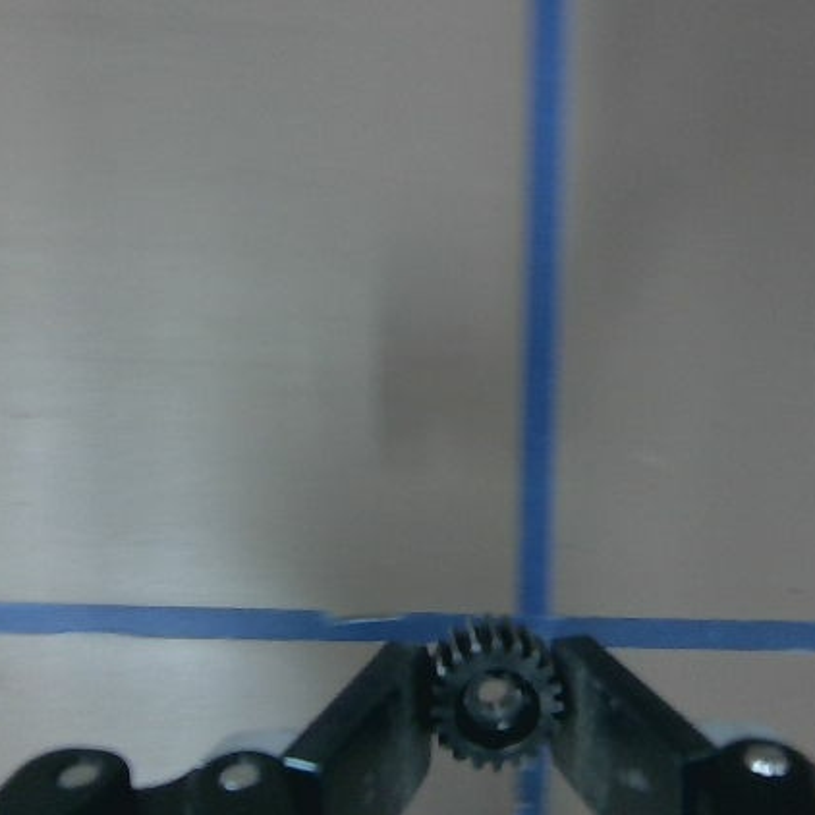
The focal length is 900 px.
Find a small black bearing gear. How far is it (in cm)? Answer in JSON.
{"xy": [491, 665], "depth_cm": 14.3}
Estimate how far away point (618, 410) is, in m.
0.265
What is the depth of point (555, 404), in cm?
26.4
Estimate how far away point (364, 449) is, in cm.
26.4
